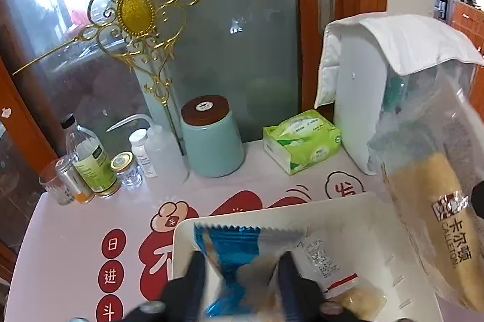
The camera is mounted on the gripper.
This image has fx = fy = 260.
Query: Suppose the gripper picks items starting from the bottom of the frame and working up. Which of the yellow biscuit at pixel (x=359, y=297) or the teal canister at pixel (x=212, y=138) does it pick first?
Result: the yellow biscuit
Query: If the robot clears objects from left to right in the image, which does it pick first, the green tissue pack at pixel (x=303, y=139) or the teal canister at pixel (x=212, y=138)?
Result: the teal canister
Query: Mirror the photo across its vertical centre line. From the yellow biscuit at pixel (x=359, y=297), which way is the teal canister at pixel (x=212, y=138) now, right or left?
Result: right
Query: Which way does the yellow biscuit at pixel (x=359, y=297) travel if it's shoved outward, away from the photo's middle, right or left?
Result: right
